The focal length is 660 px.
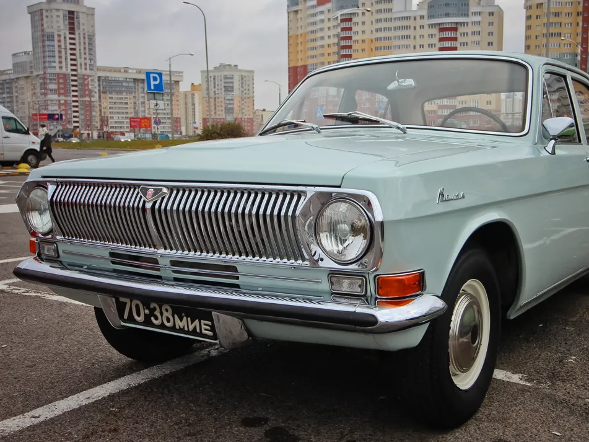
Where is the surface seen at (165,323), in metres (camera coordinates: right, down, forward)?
(-0.52, 0.42, 2.74)

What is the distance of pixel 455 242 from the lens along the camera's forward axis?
251 centimetres

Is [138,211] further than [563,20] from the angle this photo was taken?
No

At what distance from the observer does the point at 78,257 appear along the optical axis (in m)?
3.08

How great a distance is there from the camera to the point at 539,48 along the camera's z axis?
6986cm

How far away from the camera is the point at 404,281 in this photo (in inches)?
89.9

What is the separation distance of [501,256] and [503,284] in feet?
0.52

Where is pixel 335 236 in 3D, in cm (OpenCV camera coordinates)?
(15, 5, 231)

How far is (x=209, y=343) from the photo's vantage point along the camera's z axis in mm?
4103

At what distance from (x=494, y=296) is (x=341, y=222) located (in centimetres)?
96

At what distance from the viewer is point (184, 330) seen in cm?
267

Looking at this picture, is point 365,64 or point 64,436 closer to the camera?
point 64,436

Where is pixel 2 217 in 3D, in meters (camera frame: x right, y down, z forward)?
(-4.40, -0.05, 10.33)

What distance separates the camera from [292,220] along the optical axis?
2362 mm

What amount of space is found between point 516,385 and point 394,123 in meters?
1.51

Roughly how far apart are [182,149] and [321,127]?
3.43ft

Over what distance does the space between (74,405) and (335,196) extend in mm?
1717

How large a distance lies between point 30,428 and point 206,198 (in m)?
1.28

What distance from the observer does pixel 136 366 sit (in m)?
3.67

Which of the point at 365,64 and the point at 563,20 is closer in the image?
the point at 365,64

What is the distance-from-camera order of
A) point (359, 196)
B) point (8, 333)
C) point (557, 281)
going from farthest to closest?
point (8, 333)
point (557, 281)
point (359, 196)

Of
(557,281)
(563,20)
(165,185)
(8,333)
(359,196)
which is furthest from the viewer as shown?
(563,20)

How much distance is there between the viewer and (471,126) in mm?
3570
